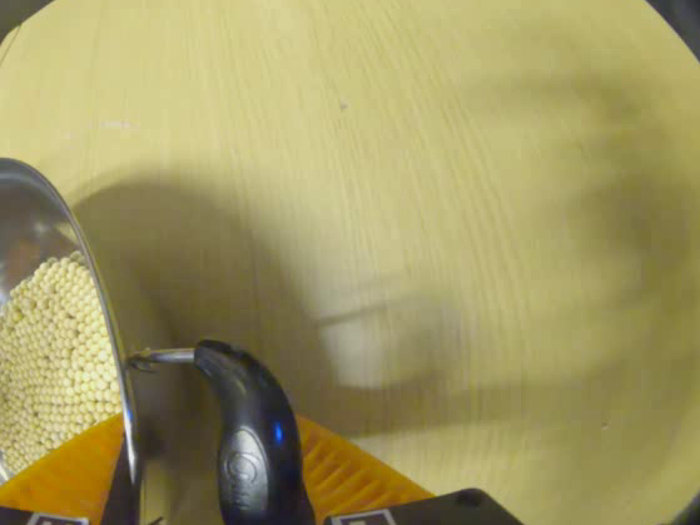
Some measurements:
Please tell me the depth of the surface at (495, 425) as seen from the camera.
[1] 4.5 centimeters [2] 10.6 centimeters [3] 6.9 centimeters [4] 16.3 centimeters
[4] 16.3 centimeters
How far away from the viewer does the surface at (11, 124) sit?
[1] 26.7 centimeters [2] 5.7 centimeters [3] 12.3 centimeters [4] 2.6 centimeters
[1] 26.7 centimeters
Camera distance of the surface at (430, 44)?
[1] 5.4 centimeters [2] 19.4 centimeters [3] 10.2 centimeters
[2] 19.4 centimeters
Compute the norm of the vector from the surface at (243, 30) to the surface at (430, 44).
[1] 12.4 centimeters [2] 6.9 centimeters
[1] 12.4 centimeters
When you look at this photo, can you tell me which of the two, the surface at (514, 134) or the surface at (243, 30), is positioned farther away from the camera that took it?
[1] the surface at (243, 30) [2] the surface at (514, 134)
[1] the surface at (243, 30)
